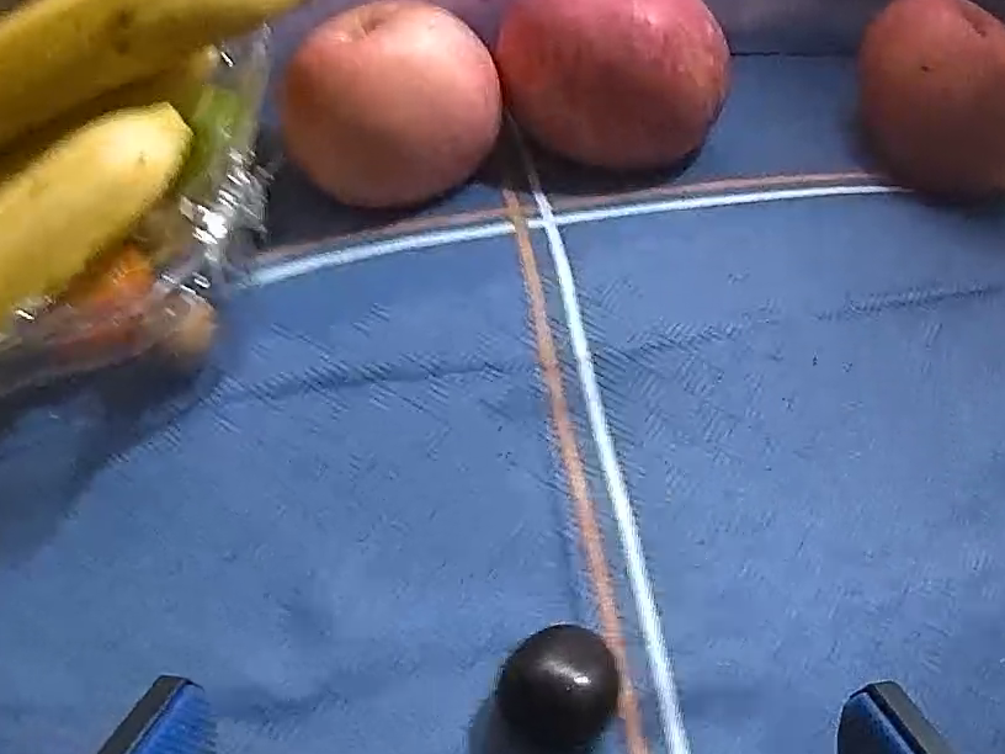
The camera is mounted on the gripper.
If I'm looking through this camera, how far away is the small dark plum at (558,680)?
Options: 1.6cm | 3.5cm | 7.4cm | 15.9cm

15.9cm

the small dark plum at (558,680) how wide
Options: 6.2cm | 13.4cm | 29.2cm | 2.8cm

2.8cm

